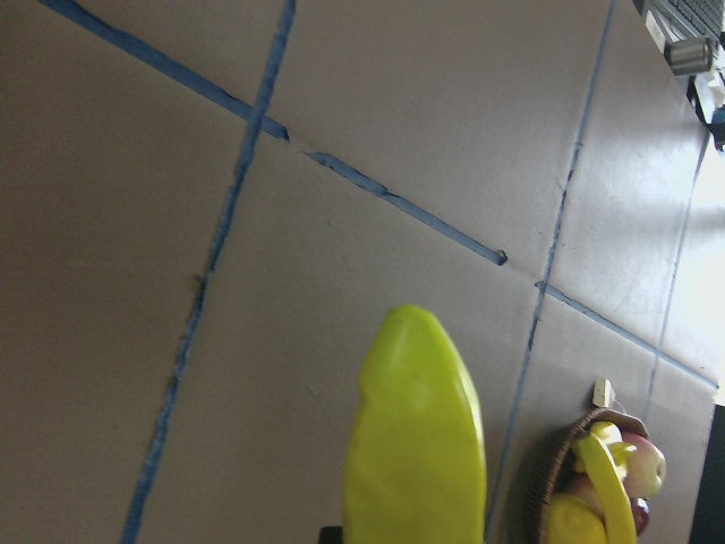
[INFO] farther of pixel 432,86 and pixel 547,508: pixel 547,508
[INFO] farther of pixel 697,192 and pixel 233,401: pixel 697,192
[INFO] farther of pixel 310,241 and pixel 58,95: pixel 310,241
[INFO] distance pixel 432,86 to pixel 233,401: 30 cm
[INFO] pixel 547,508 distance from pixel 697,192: 65 cm
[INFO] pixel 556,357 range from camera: 64 cm
